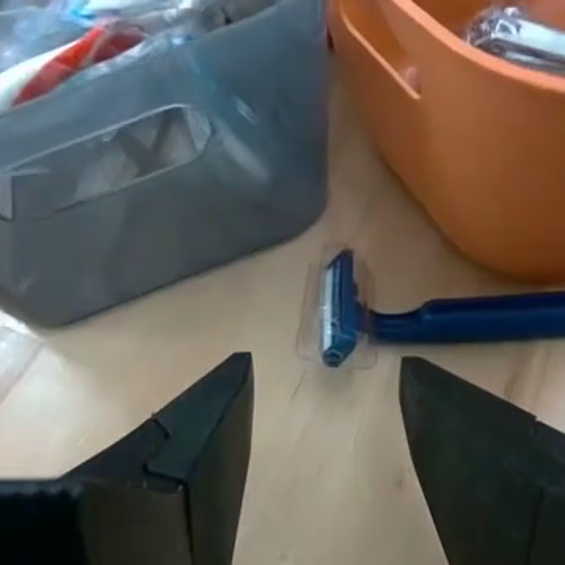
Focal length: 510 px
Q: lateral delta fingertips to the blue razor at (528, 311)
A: 5.8 cm right.
